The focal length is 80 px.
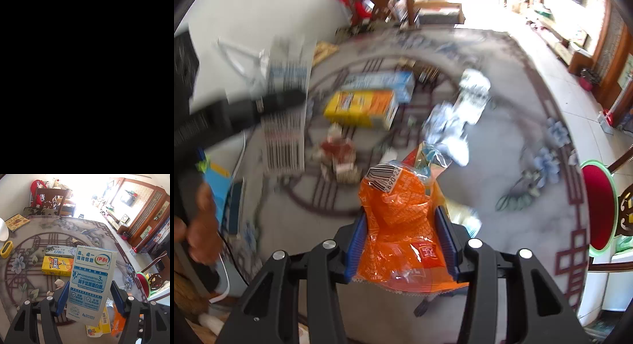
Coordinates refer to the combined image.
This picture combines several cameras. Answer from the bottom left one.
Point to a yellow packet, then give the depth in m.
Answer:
(101,325), 0.183 m

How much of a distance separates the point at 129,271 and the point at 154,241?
262.7cm

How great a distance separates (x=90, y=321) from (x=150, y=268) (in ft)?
9.350

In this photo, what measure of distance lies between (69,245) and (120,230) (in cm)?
258.1

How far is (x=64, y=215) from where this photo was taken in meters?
1.910

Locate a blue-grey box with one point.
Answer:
(60, 252)

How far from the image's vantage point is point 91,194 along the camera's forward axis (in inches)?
149.75

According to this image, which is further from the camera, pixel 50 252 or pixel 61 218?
pixel 61 218

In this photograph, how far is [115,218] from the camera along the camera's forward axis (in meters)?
2.563

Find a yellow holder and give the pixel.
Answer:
(6, 249)

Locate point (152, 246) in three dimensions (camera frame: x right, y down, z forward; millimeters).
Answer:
(2385, -500, 2144)

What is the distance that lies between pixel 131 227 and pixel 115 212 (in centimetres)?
129.2

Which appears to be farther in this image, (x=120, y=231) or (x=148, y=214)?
(x=120, y=231)

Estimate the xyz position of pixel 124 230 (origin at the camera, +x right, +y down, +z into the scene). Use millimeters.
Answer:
(1346, -983, 2446)

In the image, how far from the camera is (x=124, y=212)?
254.5cm

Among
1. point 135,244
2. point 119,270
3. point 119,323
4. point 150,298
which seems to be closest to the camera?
point 119,323

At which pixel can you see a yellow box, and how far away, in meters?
(56, 267), 0.254 meters

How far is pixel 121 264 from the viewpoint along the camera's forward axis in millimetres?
421

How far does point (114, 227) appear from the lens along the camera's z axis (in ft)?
8.816

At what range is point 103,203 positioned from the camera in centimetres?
366.1

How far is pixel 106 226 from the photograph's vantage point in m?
0.670
